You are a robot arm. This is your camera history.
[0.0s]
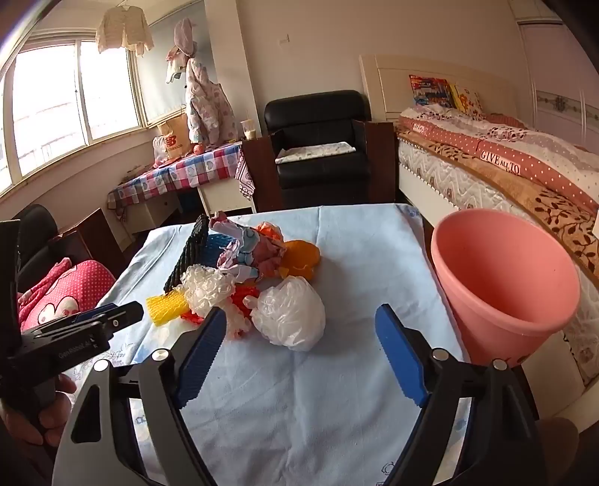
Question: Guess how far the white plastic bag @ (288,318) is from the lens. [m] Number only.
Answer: 0.180

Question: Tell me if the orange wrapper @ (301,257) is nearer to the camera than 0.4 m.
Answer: yes

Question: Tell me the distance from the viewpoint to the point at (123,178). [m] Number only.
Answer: 1.571

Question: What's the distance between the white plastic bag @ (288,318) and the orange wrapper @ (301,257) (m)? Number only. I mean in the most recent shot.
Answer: 0.099

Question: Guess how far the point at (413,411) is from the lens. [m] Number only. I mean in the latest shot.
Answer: 0.125

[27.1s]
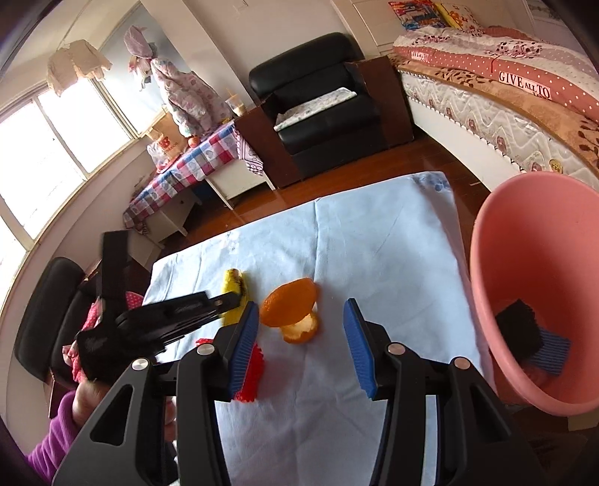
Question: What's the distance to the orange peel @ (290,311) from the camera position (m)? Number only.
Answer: 0.198

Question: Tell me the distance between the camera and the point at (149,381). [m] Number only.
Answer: 0.056

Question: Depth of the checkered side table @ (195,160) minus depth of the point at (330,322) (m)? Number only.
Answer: 1.093

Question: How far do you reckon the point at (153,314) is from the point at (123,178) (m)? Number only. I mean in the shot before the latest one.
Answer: 2.104

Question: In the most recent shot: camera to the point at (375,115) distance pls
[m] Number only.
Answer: 1.036

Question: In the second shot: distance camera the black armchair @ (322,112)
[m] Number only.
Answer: 1.061

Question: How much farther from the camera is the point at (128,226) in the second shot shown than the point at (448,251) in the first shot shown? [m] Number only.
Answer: 1.298

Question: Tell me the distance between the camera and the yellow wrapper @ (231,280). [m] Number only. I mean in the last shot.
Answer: 0.268

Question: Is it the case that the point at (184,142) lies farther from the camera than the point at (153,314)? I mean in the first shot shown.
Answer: yes

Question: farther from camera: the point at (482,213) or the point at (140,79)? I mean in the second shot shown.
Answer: point at (140,79)

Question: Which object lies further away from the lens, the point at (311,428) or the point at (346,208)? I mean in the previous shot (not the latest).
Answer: point at (346,208)

